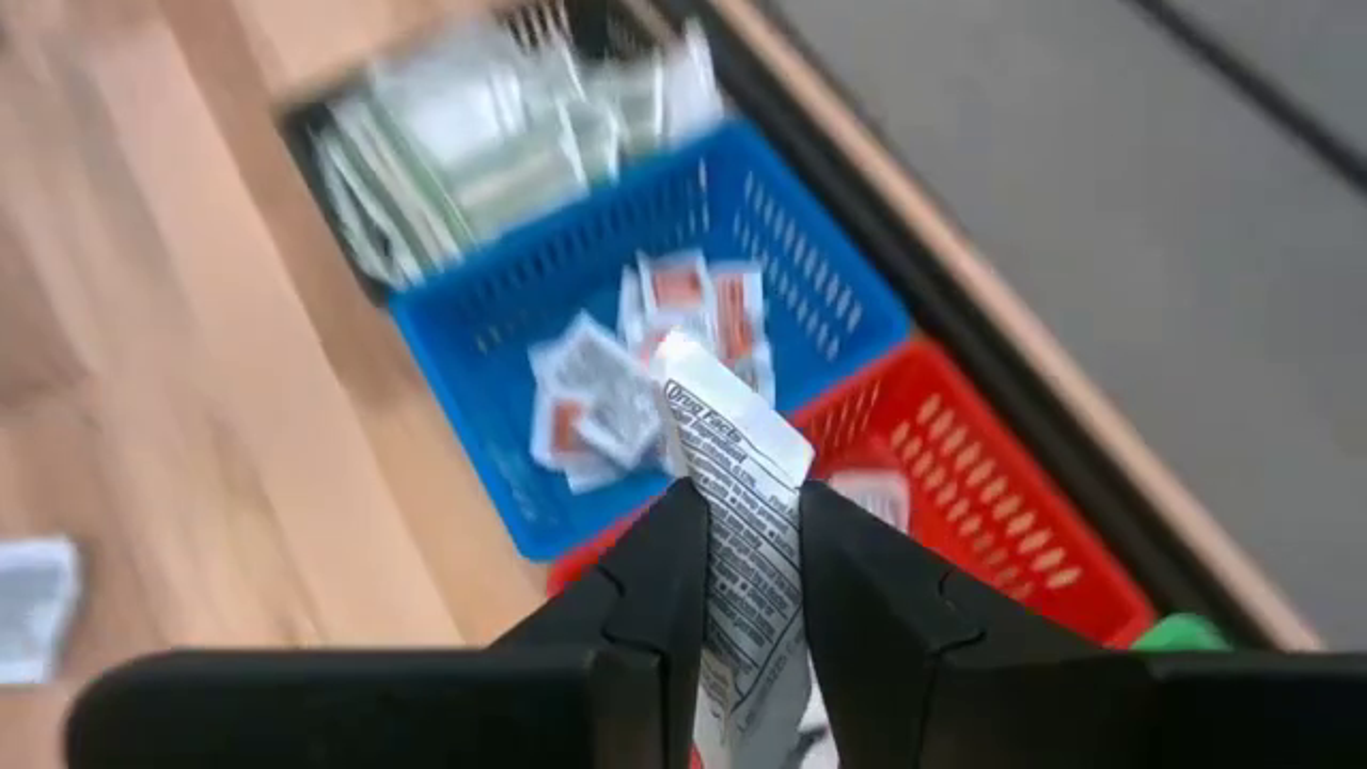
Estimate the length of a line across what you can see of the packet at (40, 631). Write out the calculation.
True size ≈ 5.4 cm
Edge pixels: (40, 539), (40, 682)
Size in the image = 682 − 539 = 143 px
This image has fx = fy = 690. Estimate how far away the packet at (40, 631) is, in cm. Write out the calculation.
Depth = focal length × true size ÷ size in the image = 690 × 5.4 ÷ 143 = 26.1 cm
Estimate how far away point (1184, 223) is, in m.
1.312
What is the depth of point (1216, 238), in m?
1.301
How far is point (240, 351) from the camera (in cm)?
30.2
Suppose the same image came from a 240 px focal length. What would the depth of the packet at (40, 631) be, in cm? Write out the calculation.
Depth = focal length × true size ÷ size in the image = 240 × 5.4 ÷ 143 = 9.1 cm
